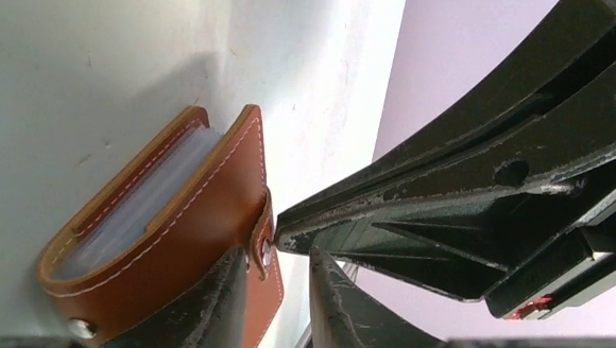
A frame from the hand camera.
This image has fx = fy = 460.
For this photo, is the spot at (515, 204) or the spot at (204, 212) closer to the camera?
=> That's the spot at (204, 212).
is the camera less than 6.9 cm away from the spot at (553, 120)
=> No
What distance is the spot at (82, 203) from the camera at (centimeters)?
=> I'd say 10.5 cm.
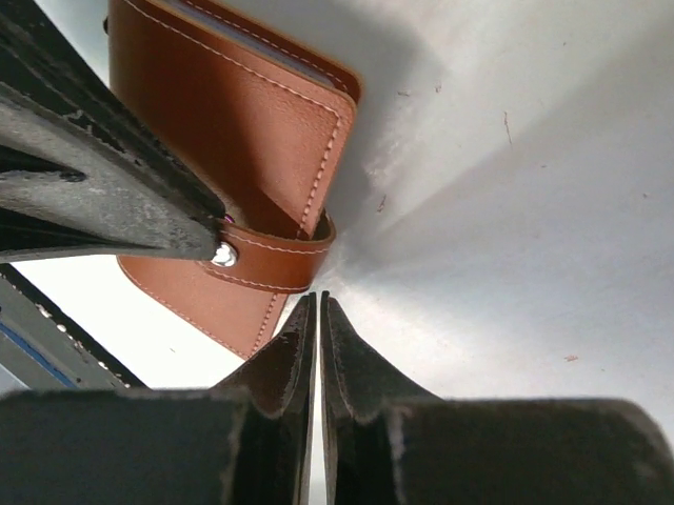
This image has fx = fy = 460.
For this photo, is the spot at (133, 363) or the spot at (529, 152) closer to the camera?
=> That's the spot at (529, 152).
is the camera less than 20 cm away from the spot at (430, 202)
=> Yes
What distance is the spot at (210, 60) from the camera at (centimeters)?
=> I'd say 10.7 cm.
